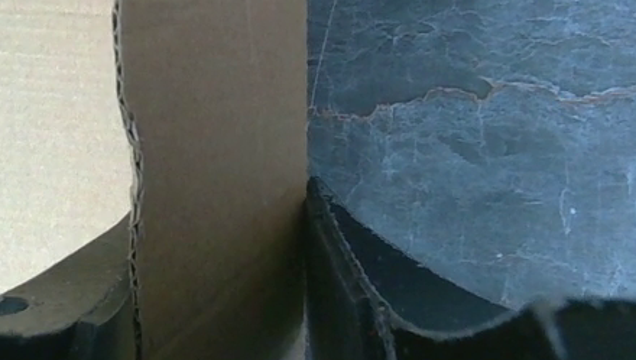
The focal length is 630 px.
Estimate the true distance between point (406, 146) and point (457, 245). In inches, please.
1.2
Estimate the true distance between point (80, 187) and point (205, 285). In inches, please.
4.1
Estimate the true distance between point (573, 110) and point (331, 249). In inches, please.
3.6
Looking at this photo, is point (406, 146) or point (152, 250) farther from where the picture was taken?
point (406, 146)
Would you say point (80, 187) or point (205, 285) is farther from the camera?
point (80, 187)
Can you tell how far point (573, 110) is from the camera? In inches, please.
6.4
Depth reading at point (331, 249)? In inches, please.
4.0
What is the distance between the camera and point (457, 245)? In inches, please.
6.9
